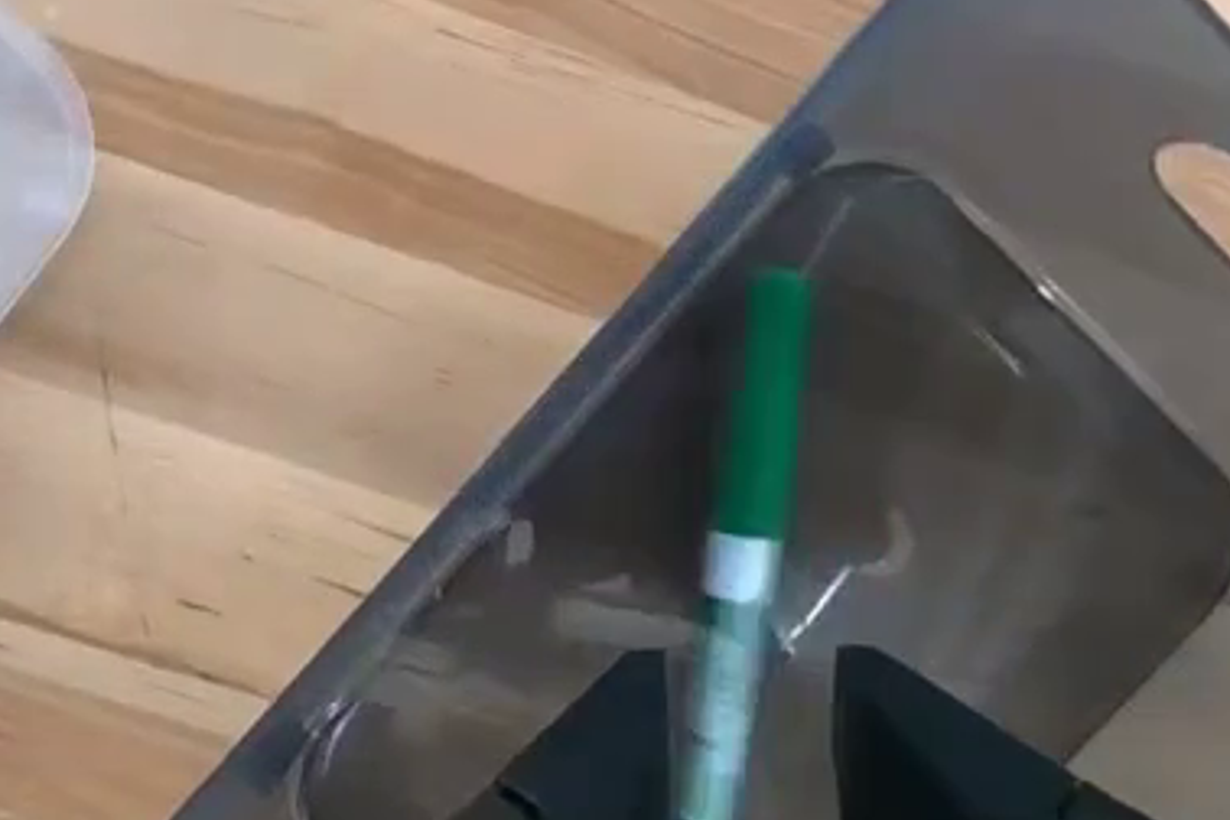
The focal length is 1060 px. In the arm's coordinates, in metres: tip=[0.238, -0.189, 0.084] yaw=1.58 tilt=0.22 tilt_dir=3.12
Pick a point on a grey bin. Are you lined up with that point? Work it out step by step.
Grey bin: pixel (1033, 505)
Spot straight below the gripper: (713, 549)
Offset right in the picture: about 0.063 m
Offset up in the picture: about 0.006 m
Picture right, in the arm's axes = (cos(yaw), sin(yaw)) = (cos(1.58), sin(1.58)) = (-0.009, 1.000)
Picture up, in the arm's axes = (-sin(yaw), cos(yaw)) = (-1.000, -0.009)
Move = offset right * picture right + offset up * picture up = 0.063 * (-0.009, 1.000) + 0.006 * (-1.000, -0.009) = (-0.007, 0.063) m
New position = tip + move = (0.238, -0.189) + (-0.007, 0.063) = (0.231, -0.126) m
Length of the move = sqrt((-0.007)^2 + 0.063^2) = 0.063 m
Lined up (within 0.02 m)? 0.063 >= 0.02, so no
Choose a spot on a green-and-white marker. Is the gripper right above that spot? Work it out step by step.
Green-and-white marker: pixel (727, 626)
Spot straight below the gripper: (713, 549)
Offset right in the picture: about 0.003 m
Offset up in the picture: about -0.014 m
Picture right, in the arm's axes = (cos(yaw), sin(yaw)) = (cos(1.58), sin(1.58)) = (-0.009, 1.000)
Picture up, in the arm's axes = (-sin(yaw), cos(yaw)) = (-1.000, -0.009)
Move = offset right * picture right + offset up * picture up = 0.003 * (-0.009, 1.000) + (-0.014) * (-1.000, -0.009) = (0.014, 0.003) m
New position = tip + move = (0.238, -0.189) + (0.014, 0.003) = (0.252, -0.186) m
Length of the move = sqrt(0.014^2 + 0.003^2) = 0.014 m
Lined up (within 0.02 m)? 0.014 < 0.02, so yes
